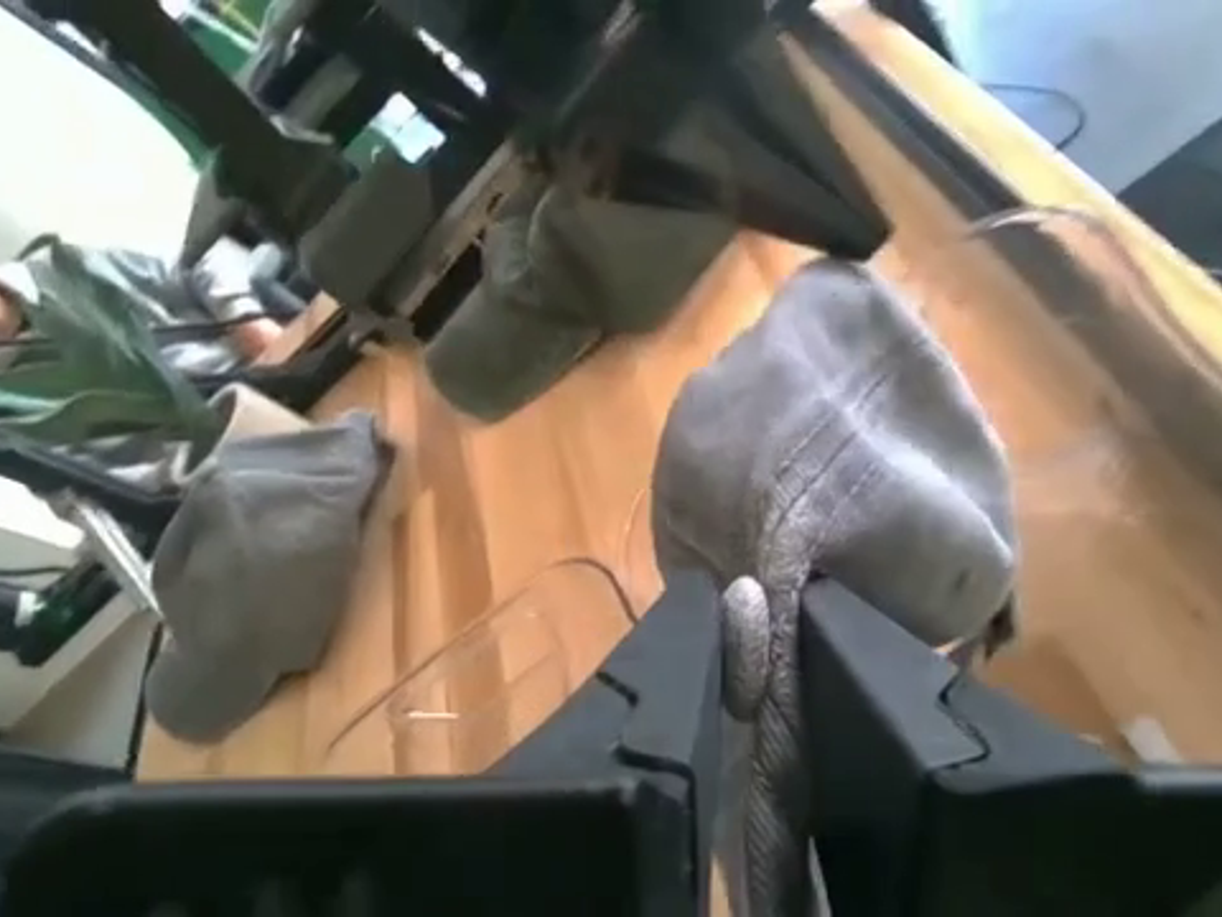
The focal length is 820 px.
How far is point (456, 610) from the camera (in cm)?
49.0
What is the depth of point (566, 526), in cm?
46.3
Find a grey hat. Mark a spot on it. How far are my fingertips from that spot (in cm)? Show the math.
Where the fingertips would meet: pixel (758, 599), depth ≈ 10.9 cm
Grey hat: pixel (255, 556), depth ≈ 51.7 cm
Forward = object depth − fingertip depth = 51.7 − 10.9 = 40.8 cm
Right of the fingertips ≈ -28.0 cm
Down from the fingertips ≈ 4.3 cm
Total distance = √(forward² + right² + down²) = √(40.8² + (-28.0)² + 4.3²) = 49.7 cm
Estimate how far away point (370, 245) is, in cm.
17.1
